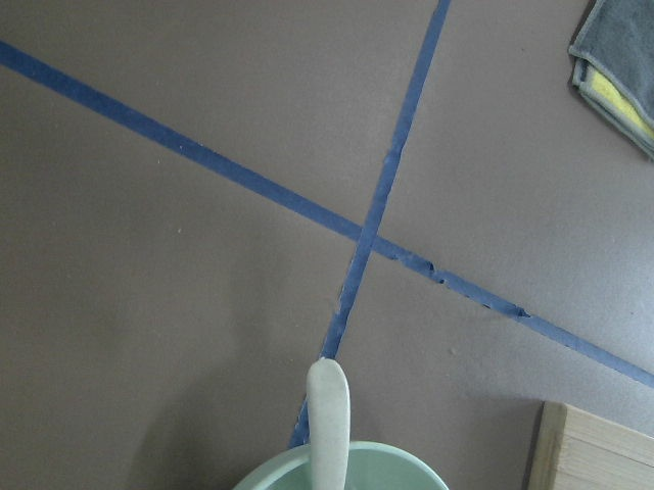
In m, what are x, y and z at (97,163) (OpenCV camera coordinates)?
(-0.108, -0.040, 0.224)

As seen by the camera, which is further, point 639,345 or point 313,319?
point 639,345

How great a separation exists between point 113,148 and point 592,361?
346 millimetres

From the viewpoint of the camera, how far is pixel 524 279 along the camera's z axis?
12.94 inches

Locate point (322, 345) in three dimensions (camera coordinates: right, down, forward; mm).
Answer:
(-3, 54, 261)

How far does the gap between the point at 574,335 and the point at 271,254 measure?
235 mm

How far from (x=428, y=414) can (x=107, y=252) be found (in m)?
0.201

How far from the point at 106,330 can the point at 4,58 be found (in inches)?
5.15

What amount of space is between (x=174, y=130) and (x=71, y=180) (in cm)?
5.4

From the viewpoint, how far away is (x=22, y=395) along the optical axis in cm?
20.2

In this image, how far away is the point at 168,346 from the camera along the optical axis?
0.749 feet

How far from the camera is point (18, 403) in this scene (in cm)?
20.2

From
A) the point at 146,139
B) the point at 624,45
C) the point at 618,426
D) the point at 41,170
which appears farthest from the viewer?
the point at 624,45

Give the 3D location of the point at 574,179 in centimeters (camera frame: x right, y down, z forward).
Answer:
(18.8, -5.2, 36.0)

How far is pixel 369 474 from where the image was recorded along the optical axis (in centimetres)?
22.3

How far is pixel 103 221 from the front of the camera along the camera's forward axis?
0.730ft

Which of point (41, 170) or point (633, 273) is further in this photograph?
point (633, 273)

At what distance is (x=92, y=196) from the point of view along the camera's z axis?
222 millimetres

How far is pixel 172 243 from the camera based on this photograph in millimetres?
234

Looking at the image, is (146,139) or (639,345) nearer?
(146,139)

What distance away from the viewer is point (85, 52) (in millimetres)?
227

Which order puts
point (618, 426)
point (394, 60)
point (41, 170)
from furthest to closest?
1. point (618, 426)
2. point (394, 60)
3. point (41, 170)

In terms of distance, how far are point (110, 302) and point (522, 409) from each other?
0.262 meters
